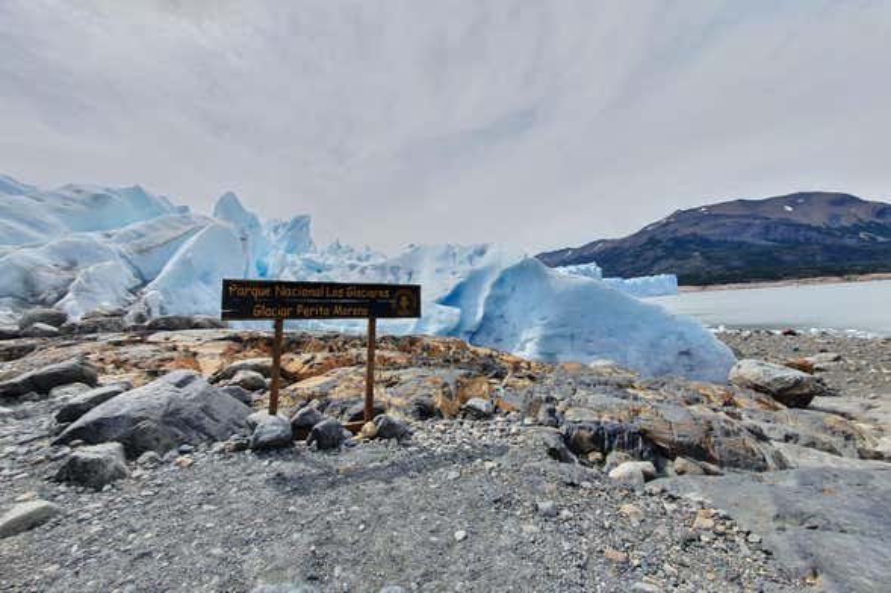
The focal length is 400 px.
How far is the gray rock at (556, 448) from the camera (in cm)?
339.3
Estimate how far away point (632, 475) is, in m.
3.113
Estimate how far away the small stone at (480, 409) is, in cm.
423.4
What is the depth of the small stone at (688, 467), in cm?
343.2
